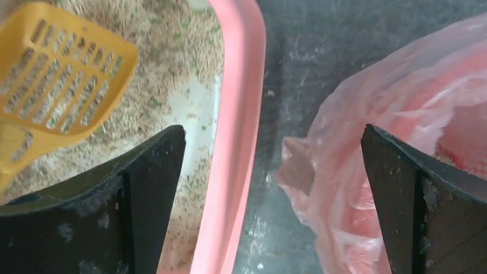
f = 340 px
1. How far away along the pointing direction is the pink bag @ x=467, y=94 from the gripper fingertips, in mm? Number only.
42
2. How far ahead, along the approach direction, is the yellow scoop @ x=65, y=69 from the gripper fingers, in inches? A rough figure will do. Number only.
5
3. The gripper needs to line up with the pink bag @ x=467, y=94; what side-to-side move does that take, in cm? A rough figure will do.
right: 11
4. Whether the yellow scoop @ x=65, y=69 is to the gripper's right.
no
